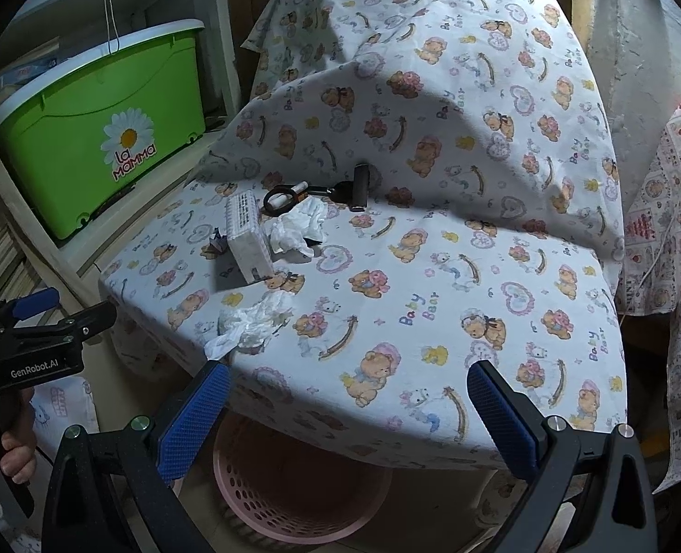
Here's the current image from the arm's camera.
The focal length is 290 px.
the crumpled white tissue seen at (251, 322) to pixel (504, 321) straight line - 0.197 metres
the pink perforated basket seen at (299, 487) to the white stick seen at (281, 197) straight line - 0.510 metres
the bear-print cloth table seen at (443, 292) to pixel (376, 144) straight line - 0.170 metres
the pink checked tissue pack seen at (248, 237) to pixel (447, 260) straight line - 0.171 metres
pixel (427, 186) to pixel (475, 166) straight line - 0.060 metres
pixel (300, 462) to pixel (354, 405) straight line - 0.428 metres
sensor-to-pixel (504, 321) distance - 0.196 metres
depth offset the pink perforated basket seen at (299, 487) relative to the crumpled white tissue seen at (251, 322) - 0.229 metres
